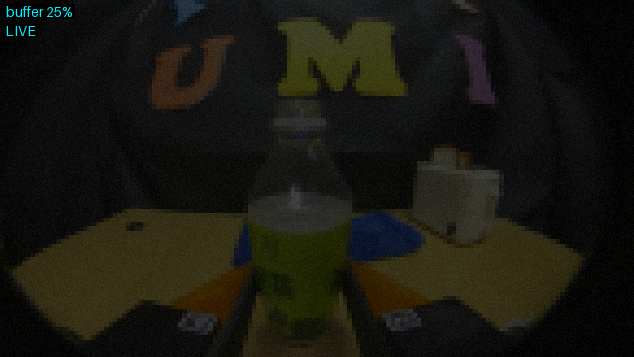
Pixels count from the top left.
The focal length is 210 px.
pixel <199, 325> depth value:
52 mm
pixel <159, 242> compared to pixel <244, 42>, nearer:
pixel <159, 242>
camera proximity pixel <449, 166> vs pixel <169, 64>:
pixel <449, 166>
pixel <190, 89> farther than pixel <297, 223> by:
367 mm
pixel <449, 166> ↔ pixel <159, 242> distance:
607 mm
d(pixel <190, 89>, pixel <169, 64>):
170 mm
